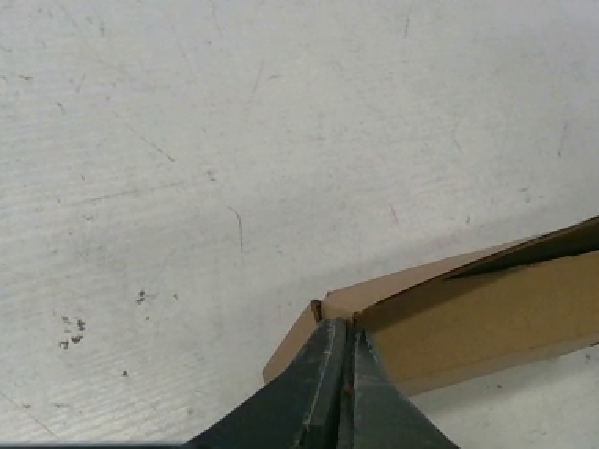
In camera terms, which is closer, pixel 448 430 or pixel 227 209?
pixel 448 430

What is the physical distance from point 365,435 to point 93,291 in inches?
6.79

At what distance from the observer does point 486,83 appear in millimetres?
313

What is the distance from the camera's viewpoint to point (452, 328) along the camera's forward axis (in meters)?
0.165

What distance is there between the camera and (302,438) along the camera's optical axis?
0.079 metres

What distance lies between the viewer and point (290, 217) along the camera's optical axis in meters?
0.259

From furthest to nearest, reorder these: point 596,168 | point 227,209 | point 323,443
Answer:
point 596,168 → point 227,209 → point 323,443

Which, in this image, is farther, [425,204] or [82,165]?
[425,204]

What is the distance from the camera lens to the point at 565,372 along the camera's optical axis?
0.838ft

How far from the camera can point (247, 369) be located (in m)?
0.230

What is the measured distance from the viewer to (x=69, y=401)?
0.700ft

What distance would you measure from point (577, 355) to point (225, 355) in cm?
15.4

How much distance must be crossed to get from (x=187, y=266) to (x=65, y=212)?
0.160ft

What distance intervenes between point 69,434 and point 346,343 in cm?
12.7

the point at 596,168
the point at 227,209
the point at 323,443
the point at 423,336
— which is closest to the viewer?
the point at 323,443

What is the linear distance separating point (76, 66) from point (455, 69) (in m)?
0.176

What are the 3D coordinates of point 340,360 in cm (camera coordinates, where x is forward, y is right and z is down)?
(11.6, 0.8, 2.6)

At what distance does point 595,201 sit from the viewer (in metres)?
0.298

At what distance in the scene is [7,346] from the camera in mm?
217

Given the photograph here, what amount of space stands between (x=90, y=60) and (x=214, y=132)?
5.8 cm

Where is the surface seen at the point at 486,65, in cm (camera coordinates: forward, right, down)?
(31.8, 9.7, -8.3)

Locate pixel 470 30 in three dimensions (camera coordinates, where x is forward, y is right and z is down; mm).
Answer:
(326, 91, -103)

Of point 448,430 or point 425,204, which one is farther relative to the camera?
point 425,204
